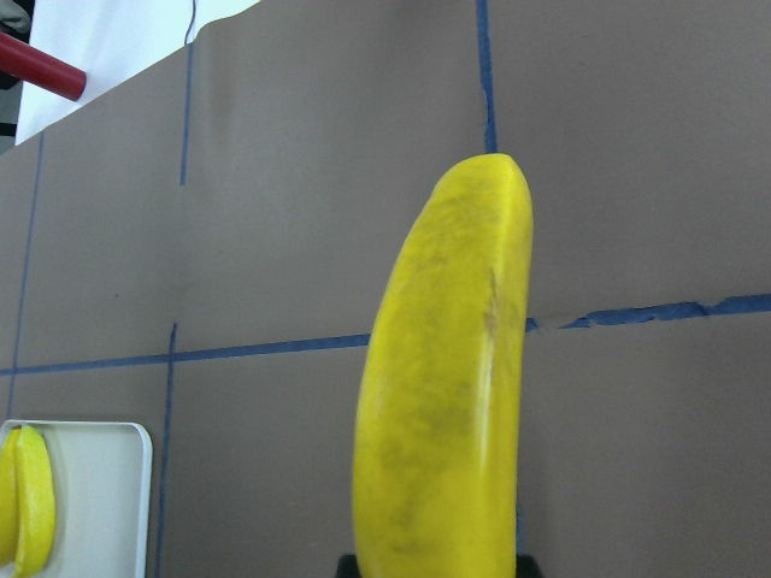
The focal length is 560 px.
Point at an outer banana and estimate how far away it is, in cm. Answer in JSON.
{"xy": [437, 420], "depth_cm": 11.8}
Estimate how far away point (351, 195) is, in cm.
51.2
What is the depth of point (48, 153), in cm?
90.7
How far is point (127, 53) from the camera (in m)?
1.010
